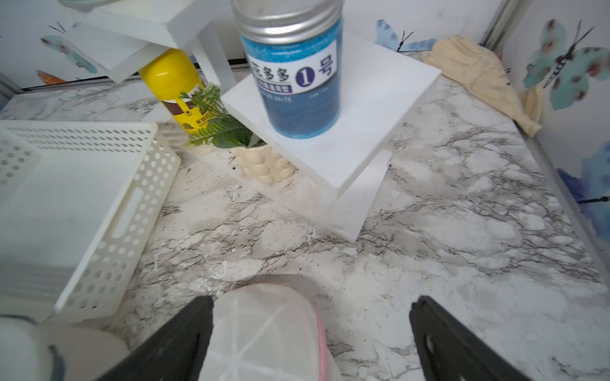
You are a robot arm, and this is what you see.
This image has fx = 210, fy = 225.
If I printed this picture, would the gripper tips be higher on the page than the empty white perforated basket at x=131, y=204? no
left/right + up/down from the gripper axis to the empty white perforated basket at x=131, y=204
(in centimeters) left 24.1 / down 6.0
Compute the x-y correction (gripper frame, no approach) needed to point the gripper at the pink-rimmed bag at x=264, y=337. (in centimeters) left 4.2 / down 12.5
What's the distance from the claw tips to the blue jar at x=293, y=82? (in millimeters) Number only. 116
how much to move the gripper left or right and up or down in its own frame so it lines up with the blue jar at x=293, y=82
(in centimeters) left 0.9 / up 8.4
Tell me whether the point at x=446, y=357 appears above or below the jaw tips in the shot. below
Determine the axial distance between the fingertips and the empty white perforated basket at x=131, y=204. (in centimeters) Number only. 18.7
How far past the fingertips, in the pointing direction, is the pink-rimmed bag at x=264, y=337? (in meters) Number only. 0.063
